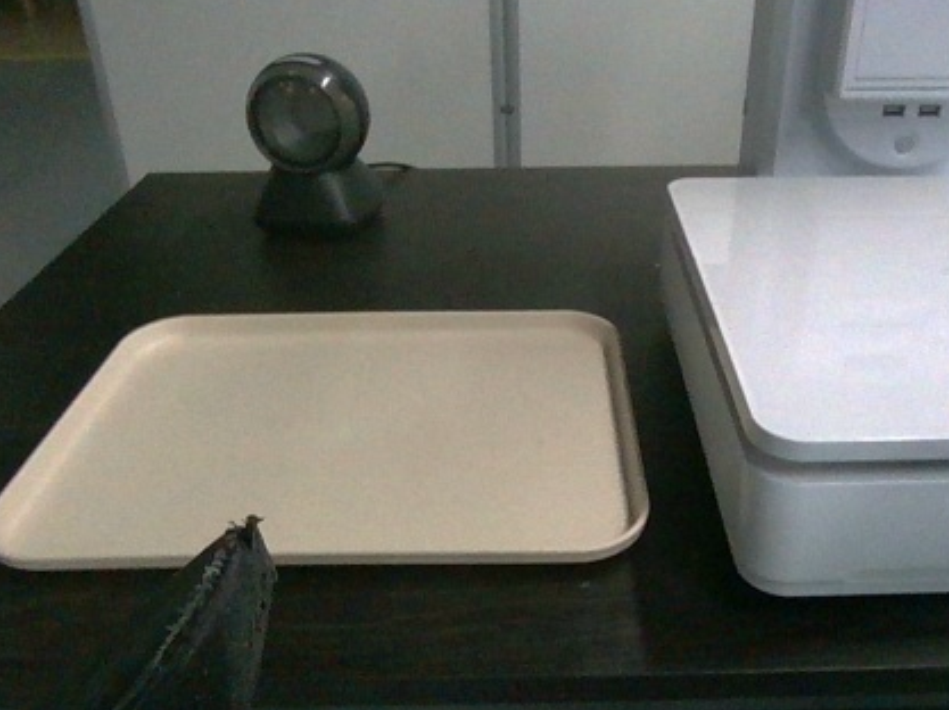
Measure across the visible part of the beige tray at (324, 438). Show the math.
Real size ≈ 30.3 cm
Opposite edges: (40, 443), (634, 434)
Size in pixels = √((634 - 40)² + (443 - 434)²) = 594 px
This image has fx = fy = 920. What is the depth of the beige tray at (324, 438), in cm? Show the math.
Distance from the camera = focal length × real size / size in pixels = 920 × 30.3 / 594 = 46.9 cm
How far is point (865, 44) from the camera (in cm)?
56.8
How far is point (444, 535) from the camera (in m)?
0.42
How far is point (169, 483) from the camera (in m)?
0.45
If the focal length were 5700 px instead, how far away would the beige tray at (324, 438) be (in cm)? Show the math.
Distance from the camera = focal length × real size / size in pixels = 5700 × 30.3 / 594 = 290.8 cm
